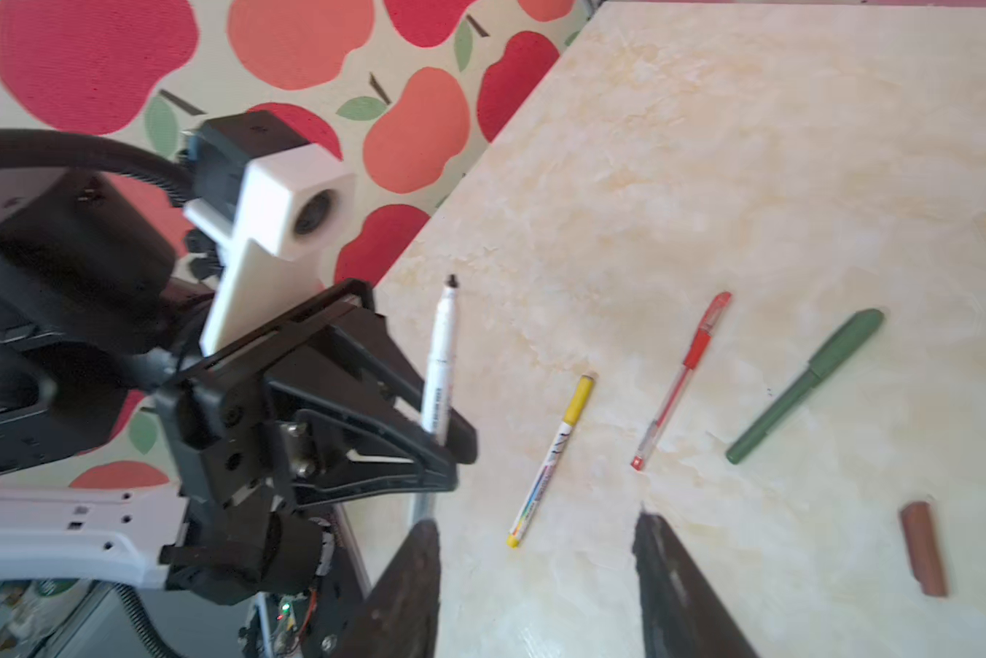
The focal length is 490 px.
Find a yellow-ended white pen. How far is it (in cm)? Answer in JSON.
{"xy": [584, 382], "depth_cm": 42.8}
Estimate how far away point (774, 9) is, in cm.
55.0
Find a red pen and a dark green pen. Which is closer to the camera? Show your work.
Red pen: at (721, 300), depth ≈ 40.1 cm
Dark green pen: at (842, 343), depth ≈ 33.5 cm
Compare the depths: 33.5 < 40.1
Closer to the camera: dark green pen
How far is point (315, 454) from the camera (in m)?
0.183
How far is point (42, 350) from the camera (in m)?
0.194
